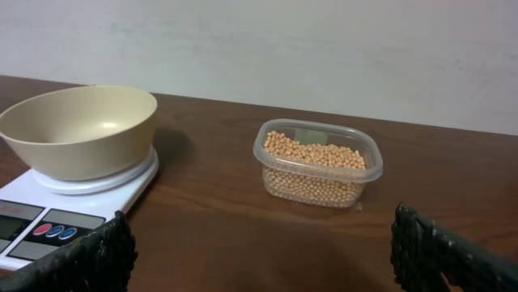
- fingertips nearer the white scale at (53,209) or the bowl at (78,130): The white scale
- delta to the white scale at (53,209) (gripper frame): Left by 224 mm, down by 112 mm, forward by 157 mm
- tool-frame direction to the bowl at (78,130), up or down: Down
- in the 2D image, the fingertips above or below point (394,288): Above
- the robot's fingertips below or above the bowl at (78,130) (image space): Below
